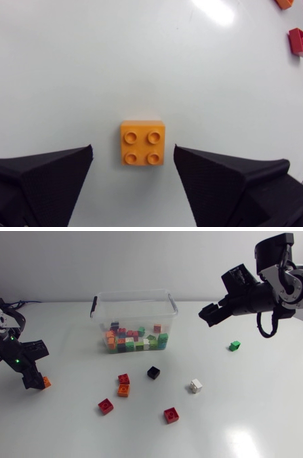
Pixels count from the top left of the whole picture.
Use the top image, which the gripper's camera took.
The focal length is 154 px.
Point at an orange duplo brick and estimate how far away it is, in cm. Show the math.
Position in the image: (143, 143)
Endpoints: (120, 142), (164, 142)
Size in the image = 164 - 120 = 44 px
Real size: about 3.1 cm
Depth = focal length * real size / size in the image = 154 * 3.1 / 44 = 10.9 cm
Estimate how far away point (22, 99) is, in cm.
13.1
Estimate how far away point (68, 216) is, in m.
0.072
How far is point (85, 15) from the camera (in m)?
0.118
